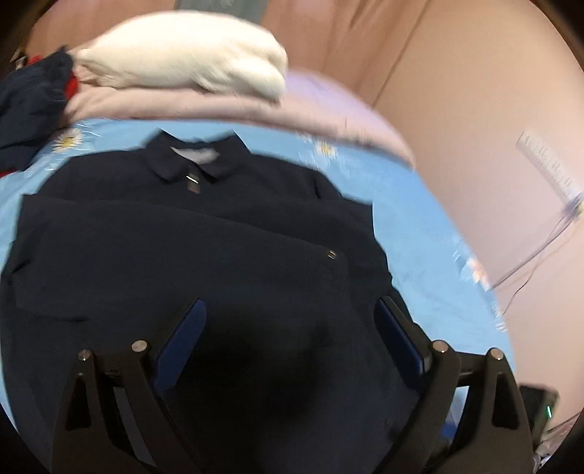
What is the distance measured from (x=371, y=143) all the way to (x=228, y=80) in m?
0.429

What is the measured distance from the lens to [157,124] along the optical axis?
0.344m

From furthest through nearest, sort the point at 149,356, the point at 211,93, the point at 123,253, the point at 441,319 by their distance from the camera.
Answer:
the point at 211,93
the point at 441,319
the point at 123,253
the point at 149,356

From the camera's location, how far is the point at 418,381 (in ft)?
0.204

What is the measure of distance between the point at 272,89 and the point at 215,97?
0.123 metres

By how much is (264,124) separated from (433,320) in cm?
52.0

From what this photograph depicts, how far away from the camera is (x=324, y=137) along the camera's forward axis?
1.737ft

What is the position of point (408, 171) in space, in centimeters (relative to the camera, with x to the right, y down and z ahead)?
(37.8, -22.6, 62.4)

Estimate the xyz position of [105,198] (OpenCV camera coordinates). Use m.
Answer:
(-0.246, -0.057, 0.215)

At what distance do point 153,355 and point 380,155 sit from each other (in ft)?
2.319

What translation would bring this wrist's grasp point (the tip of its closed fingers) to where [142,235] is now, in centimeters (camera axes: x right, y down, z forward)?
(-14.8, -4.1, 5.6)

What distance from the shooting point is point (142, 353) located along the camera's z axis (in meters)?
0.062

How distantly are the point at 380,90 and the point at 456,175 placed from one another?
0.669 m

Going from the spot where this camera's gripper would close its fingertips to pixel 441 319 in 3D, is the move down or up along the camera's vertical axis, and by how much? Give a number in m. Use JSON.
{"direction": "down", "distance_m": 0.088}

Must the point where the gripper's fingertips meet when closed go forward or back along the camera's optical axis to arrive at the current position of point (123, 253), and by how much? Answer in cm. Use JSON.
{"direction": "forward", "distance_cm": 3.9}

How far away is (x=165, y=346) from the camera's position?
6.9cm

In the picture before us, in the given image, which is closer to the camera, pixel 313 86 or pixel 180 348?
pixel 180 348

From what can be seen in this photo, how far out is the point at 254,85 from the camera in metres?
0.380

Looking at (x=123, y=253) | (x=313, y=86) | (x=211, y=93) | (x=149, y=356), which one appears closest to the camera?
(x=149, y=356)

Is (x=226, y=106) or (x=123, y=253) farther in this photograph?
(x=226, y=106)

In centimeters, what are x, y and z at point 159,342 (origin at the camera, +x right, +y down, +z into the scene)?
(-5.2, 4.0, 7.0)

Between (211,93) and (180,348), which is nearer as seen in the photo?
(180,348)

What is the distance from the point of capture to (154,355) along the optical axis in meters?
0.063

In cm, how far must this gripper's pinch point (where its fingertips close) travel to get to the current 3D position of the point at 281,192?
22.6

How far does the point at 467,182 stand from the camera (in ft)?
2.377

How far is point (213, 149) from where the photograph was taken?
32.6 cm

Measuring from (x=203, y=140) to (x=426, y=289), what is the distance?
46.6cm
